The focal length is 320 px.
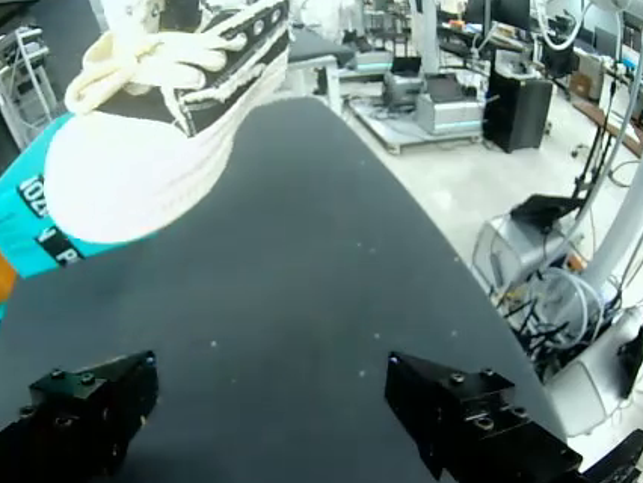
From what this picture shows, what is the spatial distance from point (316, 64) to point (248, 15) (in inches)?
49.27

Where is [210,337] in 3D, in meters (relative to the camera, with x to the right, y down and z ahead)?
(-0.111, 0.098, 0.300)

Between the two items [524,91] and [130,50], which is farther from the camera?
[524,91]

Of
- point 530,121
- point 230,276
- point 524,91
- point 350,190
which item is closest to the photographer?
point 230,276

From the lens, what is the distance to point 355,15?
3046 millimetres

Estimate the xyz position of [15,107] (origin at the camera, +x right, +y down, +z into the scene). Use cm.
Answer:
(-332.8, -157.9, 208.7)

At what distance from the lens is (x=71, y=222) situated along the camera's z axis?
11.1 centimetres

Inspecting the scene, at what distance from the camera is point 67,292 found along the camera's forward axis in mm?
348

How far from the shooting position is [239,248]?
0.389 meters

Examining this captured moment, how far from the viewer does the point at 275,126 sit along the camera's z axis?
2.102 feet

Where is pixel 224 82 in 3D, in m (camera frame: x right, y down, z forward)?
(-0.048, -0.084, 0.147)

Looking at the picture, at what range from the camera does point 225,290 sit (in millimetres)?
342

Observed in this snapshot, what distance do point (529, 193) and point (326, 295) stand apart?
1790mm

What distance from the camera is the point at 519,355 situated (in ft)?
0.852

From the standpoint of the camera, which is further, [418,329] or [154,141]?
[418,329]

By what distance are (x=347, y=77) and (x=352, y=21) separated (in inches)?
43.85

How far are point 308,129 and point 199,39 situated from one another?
0.501m

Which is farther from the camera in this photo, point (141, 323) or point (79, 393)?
point (141, 323)

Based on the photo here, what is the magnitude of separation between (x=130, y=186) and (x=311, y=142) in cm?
48.5

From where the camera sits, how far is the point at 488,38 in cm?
158.2

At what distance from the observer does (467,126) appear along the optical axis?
73.98 inches

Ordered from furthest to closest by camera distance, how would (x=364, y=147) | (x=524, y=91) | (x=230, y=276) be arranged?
1. (x=524, y=91)
2. (x=364, y=147)
3. (x=230, y=276)

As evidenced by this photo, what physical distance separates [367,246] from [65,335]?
400mm
